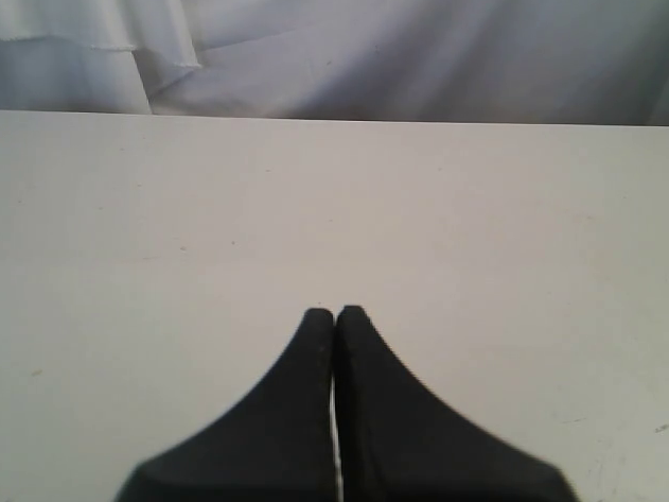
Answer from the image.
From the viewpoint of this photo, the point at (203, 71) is 0.820 m away.
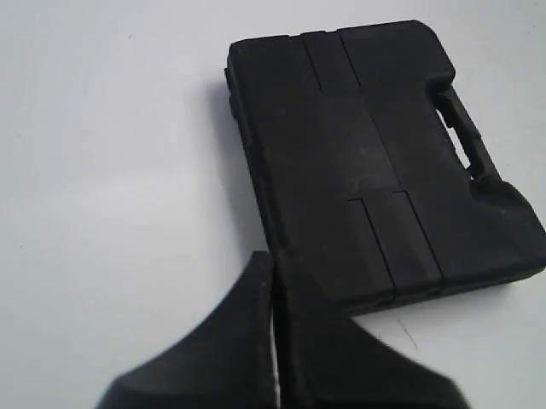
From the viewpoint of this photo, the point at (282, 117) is 0.358 m away.
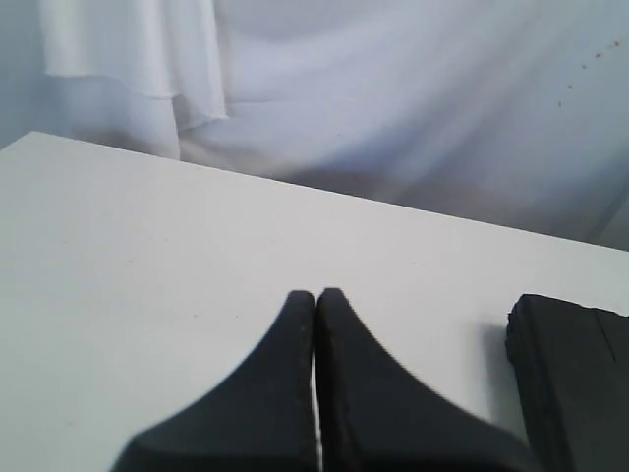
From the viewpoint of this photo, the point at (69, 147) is 0.757 m away.
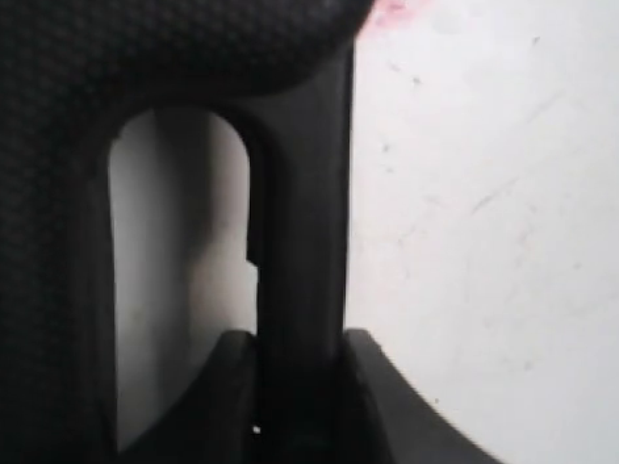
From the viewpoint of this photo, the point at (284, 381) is 0.104 m away.
